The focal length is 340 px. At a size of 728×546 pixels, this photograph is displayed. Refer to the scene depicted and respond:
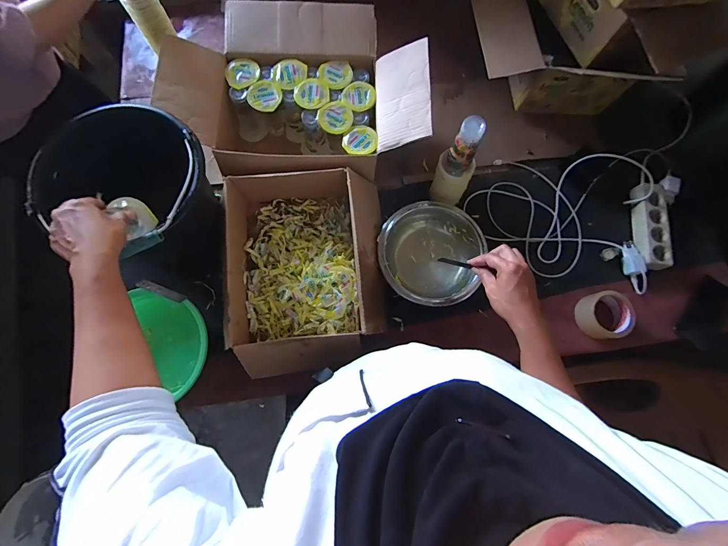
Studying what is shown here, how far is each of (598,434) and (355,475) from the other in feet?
0.606

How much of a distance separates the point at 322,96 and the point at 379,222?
293 millimetres

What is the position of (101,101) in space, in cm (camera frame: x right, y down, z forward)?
(-64.6, -42.2, 84.7)

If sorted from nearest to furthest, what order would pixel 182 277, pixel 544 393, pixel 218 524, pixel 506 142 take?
pixel 218 524 → pixel 544 393 → pixel 182 277 → pixel 506 142

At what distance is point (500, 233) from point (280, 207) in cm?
51.4

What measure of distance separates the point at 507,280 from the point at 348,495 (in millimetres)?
378

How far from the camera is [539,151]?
2.851ft

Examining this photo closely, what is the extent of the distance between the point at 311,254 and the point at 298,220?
0.096 metres

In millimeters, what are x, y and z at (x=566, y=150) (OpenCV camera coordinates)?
(517, -312, 877)

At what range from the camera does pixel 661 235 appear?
77.7 cm

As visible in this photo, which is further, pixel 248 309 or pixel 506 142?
pixel 506 142

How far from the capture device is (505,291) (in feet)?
1.615

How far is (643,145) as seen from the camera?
1024mm

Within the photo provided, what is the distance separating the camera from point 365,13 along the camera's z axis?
2.416 feet

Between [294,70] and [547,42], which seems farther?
[547,42]

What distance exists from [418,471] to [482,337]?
0.542 meters

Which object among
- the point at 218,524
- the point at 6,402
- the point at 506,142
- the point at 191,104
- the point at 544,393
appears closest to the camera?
the point at 218,524

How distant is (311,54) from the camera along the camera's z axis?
73.9 centimetres

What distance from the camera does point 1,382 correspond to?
120.3 cm

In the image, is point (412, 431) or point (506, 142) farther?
point (506, 142)

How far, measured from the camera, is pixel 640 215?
79.0cm

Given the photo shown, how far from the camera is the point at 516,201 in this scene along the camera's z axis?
0.824 m

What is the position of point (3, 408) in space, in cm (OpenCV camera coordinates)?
(-123.8, 46.4, 118.4)
